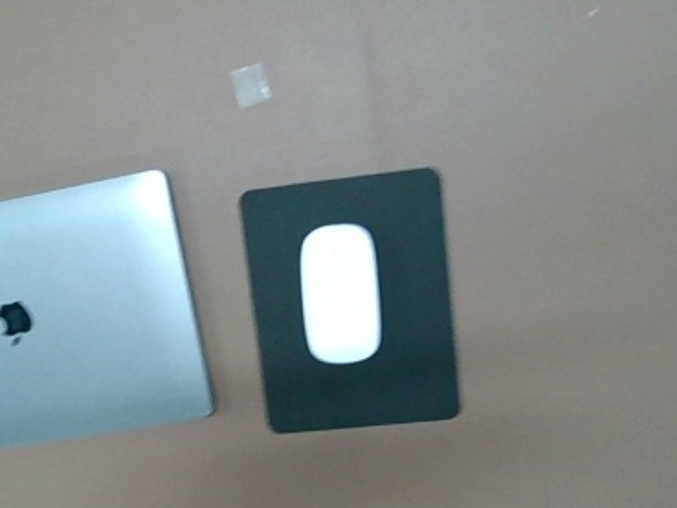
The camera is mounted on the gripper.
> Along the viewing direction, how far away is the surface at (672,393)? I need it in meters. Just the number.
0.590
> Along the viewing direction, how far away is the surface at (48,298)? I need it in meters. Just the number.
0.587
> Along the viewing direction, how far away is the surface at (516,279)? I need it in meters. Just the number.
0.585
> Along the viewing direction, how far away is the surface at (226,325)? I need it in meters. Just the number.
0.594
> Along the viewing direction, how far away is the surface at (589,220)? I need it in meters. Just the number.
0.581
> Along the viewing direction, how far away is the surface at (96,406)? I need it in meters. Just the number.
0.596
